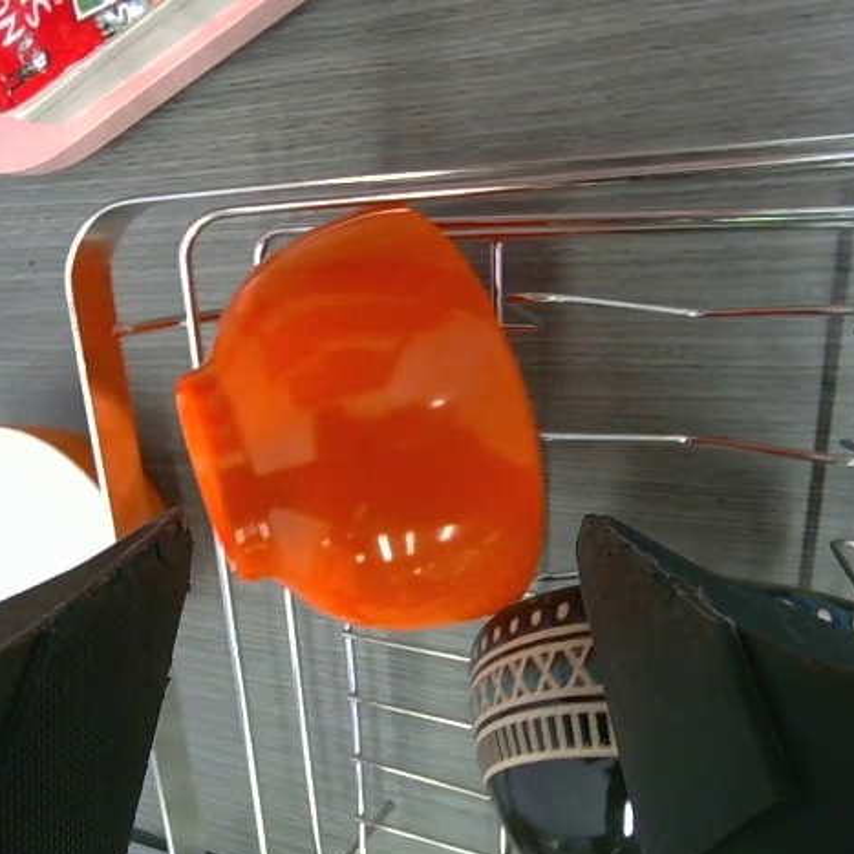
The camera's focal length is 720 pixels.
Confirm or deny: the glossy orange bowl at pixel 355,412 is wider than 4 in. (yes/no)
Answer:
No.
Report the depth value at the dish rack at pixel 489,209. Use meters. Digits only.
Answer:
0.236
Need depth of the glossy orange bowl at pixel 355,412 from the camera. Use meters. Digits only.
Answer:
0.144
